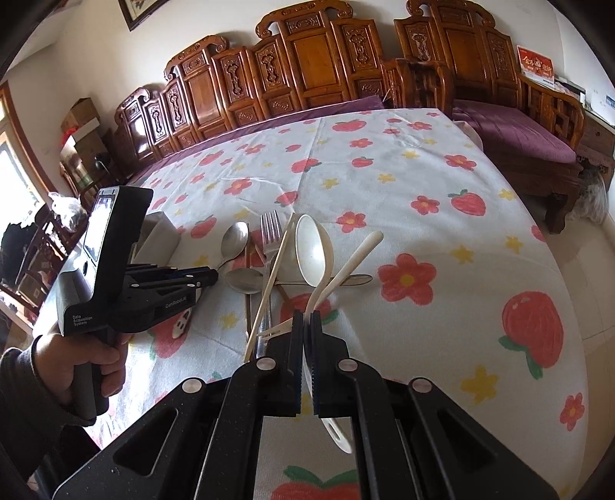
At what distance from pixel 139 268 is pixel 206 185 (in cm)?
31.0

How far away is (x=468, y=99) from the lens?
2.572 ft

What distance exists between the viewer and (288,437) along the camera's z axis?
141 millimetres

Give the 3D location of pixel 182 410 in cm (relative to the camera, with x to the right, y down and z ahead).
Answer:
(-3.7, 4.5, 5.3)

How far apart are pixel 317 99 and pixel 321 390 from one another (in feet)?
4.258

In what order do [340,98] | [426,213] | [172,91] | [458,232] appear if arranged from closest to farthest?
[458,232] < [426,213] < [340,98] < [172,91]

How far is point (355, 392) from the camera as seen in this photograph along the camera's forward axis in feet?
0.220

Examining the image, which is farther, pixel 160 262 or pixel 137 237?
pixel 160 262

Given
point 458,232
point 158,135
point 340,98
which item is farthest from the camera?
point 158,135

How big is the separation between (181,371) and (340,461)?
17.2cm

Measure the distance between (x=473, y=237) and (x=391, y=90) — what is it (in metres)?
0.911

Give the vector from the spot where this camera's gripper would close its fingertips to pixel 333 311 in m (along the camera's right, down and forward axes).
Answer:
(0.023, 0.009, 0.073)

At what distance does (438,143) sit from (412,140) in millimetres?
51

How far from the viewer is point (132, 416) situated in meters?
0.168

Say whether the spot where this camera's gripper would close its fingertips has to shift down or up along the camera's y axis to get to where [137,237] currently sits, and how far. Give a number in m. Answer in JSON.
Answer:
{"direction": "up", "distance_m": 0.052}

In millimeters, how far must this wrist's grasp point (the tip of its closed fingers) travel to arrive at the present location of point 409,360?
91

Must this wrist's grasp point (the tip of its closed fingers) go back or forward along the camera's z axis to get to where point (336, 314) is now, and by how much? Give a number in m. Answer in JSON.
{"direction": "forward", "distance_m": 0.070}

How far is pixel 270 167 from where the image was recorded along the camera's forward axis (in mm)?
422

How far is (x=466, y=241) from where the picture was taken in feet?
0.675

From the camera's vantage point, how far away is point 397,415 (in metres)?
0.063

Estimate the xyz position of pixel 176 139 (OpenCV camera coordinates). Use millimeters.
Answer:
(-897, -833, 1309)

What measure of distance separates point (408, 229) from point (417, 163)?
14.9 centimetres

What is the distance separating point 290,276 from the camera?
240 mm

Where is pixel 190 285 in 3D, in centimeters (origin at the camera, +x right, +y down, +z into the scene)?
(-10.4, 2.3, 19.4)

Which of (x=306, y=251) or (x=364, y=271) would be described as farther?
(x=364, y=271)

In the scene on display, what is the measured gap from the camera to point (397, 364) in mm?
157

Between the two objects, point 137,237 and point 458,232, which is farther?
point 458,232
